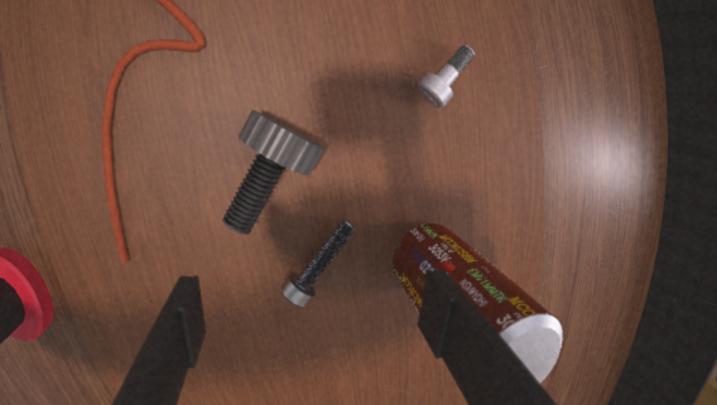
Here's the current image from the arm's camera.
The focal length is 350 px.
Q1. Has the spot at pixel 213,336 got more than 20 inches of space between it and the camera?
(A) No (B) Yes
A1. A

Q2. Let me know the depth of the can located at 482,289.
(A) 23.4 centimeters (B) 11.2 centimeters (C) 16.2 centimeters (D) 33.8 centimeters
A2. C

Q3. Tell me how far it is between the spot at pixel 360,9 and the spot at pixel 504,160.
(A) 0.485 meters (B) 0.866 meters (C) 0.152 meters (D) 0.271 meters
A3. C

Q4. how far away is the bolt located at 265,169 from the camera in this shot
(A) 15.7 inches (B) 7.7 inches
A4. B

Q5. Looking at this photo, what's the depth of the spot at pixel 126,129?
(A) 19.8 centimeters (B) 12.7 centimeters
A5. A

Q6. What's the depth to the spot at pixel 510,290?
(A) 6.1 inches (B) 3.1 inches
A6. A

